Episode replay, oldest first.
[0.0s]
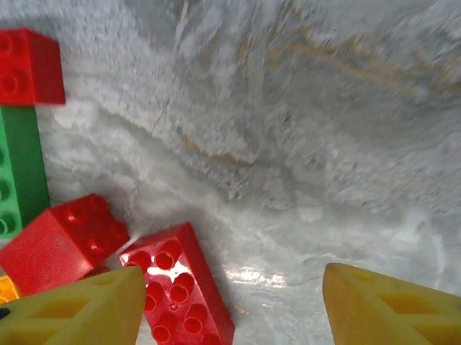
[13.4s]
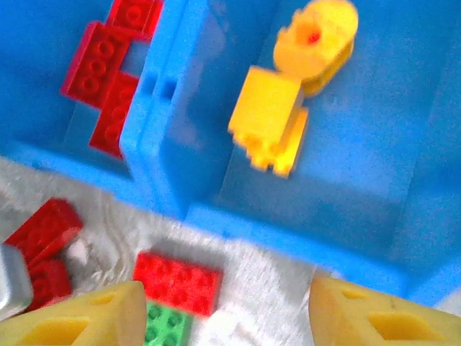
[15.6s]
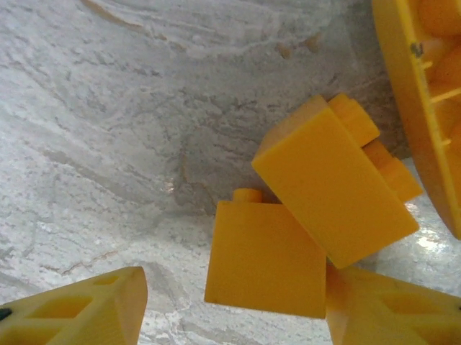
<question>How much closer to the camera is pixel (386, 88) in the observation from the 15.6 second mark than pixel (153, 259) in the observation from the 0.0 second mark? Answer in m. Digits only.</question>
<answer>0.052</answer>
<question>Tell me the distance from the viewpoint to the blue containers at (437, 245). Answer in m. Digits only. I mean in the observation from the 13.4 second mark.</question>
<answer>0.161</answer>
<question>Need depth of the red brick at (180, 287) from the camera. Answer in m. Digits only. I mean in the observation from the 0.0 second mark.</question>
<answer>0.128</answer>
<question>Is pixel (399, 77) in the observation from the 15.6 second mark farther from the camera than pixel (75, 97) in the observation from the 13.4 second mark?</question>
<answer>No.</answer>
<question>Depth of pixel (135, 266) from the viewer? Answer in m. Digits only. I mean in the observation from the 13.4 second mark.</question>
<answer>0.260</answer>
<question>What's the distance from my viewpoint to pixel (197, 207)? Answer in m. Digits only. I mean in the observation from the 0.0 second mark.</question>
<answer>0.139</answer>
